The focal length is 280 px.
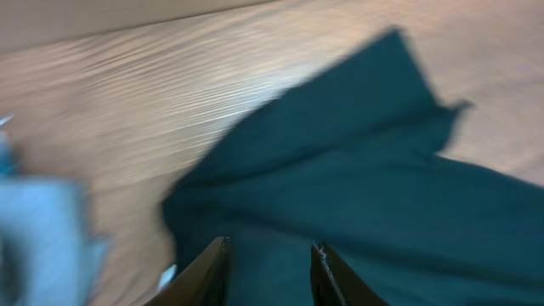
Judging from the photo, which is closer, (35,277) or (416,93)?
(35,277)

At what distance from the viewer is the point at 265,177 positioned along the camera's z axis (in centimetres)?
29.4

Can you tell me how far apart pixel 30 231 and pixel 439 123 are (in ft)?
1.393

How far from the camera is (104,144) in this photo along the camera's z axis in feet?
0.937

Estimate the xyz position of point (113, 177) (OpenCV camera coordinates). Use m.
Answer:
(-0.164, 0.024, 0.283)

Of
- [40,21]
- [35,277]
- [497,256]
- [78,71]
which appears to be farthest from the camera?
[497,256]

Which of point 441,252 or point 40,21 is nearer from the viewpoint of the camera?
point 40,21

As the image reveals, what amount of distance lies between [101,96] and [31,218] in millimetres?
131

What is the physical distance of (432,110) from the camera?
0.324 meters

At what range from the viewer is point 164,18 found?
293 mm

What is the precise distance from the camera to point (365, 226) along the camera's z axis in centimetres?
30.1

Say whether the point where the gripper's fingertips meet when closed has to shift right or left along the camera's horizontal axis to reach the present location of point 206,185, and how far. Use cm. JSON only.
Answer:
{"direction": "left", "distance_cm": 6.9}

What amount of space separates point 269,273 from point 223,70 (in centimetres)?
22.3

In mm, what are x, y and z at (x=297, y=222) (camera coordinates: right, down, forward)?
(27, 73, 294)

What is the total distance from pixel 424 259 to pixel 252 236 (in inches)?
7.62

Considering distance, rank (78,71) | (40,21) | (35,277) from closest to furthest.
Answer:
(35,277) < (40,21) < (78,71)

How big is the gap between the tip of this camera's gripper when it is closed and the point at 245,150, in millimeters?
205

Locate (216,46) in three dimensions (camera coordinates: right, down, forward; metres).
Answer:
(-0.063, -0.120, 0.307)

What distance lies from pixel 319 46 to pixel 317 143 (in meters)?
0.114

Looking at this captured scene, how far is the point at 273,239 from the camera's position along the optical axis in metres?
0.289

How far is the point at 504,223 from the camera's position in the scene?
1.041 feet

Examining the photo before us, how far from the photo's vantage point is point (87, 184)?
280 millimetres

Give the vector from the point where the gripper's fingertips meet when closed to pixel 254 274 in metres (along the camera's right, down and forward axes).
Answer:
(-0.018, 0.092, 0.189)

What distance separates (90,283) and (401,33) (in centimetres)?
43.1

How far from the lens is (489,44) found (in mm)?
340

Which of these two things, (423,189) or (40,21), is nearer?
(40,21)

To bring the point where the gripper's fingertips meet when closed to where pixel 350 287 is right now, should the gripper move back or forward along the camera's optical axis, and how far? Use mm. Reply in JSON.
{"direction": "back", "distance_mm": 34}
